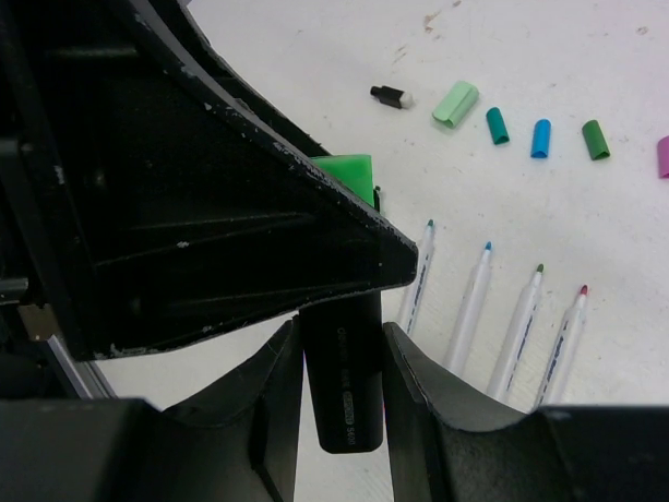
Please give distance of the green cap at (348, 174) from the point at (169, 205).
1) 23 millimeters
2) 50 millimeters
2
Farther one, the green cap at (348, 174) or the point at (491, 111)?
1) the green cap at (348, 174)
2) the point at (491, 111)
2
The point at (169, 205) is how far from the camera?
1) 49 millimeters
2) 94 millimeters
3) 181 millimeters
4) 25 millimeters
2
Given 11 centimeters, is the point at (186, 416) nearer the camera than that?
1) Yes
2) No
1
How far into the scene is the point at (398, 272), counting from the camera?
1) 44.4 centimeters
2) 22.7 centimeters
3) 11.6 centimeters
3
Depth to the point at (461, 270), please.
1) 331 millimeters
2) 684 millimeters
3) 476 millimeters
1
